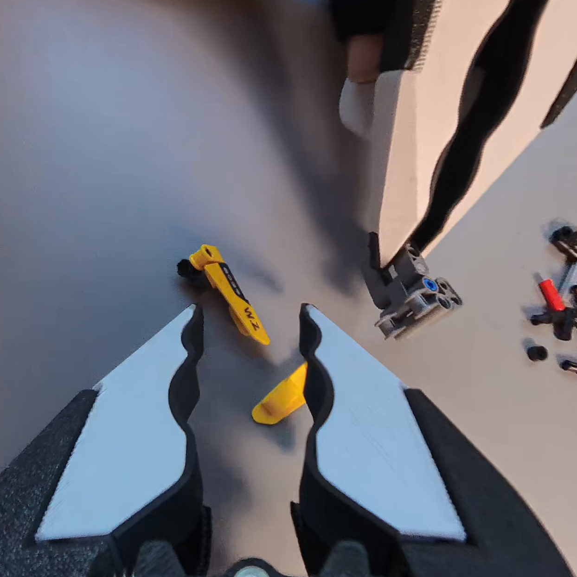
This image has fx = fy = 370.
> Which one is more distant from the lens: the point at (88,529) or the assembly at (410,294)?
the assembly at (410,294)
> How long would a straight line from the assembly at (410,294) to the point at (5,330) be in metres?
about 0.154m
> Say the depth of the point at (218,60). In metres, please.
about 0.195m
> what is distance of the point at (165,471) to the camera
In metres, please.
about 0.065m
